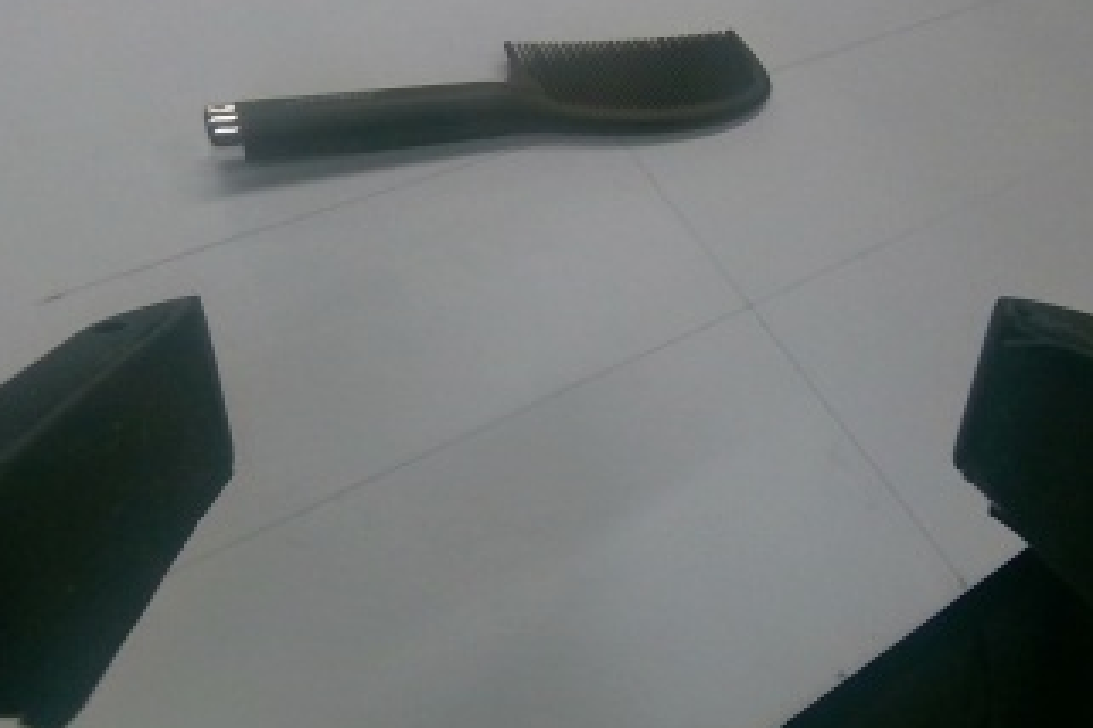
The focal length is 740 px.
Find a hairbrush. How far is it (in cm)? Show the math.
Position in the image: (505, 96)
Opposite edges: (205, 113), (765, 74)
Span in the image = √((765 − 205)² + (113 − 74)²) = 561 px
Actual span ≈ 21.4 cm
Distance = focal length × actual span / span in the image = 740 × 21.4 / 561 = 28.2 cm
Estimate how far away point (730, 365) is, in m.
0.238
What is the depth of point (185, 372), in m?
0.080
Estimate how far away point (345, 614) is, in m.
0.185
